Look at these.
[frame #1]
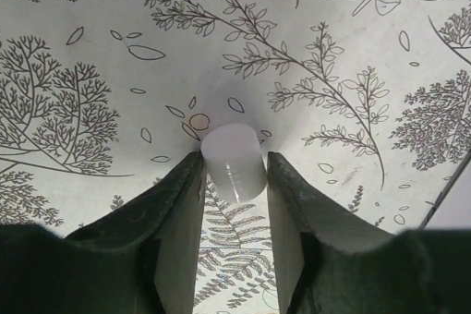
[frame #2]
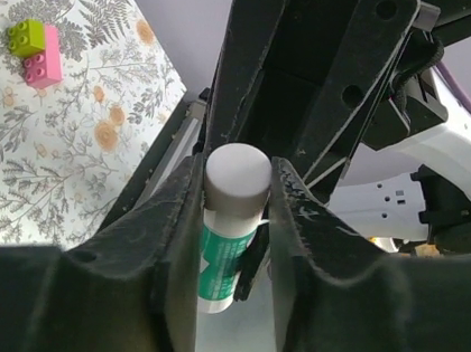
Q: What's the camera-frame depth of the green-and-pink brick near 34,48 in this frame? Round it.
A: Approximately 0.51 meters.
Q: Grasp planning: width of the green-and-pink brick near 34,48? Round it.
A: Approximately 0.04 meters.
